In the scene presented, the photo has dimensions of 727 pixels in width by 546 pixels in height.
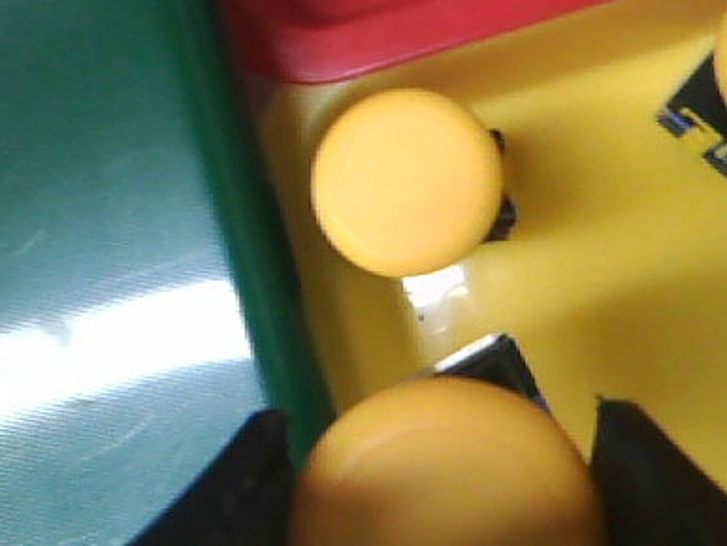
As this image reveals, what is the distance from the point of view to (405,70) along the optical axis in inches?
9.06

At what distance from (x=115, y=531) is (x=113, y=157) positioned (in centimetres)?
7.8

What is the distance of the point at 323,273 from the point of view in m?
0.231

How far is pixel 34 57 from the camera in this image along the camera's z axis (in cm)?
20.3

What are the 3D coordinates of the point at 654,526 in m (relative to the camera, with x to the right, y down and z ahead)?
(0.027, 0.024, 0.087)

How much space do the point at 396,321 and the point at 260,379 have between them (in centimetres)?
6.7

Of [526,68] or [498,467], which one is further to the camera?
[526,68]

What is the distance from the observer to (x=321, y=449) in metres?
0.104

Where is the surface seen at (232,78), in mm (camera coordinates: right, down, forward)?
(-28, -42, 203)

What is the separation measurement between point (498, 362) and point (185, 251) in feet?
0.232

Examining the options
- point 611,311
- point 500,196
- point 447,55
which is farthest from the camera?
point 611,311

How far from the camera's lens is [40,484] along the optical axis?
0.667ft

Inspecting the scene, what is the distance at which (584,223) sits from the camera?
25.0 cm

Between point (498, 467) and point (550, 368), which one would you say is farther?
point (550, 368)

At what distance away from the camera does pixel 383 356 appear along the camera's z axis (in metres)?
0.254

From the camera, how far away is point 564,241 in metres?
0.251

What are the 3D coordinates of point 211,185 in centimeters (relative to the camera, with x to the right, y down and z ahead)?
(-3.2, -1.9, 19.8)

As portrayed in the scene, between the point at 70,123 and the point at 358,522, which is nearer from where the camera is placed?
the point at 358,522

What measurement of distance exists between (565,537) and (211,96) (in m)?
0.133

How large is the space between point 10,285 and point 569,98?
0.485 feet

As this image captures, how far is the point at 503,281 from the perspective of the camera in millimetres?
254

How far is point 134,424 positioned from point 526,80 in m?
0.133

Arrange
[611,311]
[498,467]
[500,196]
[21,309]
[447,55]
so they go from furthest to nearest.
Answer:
[611,311] → [447,55] → [21,309] → [500,196] → [498,467]
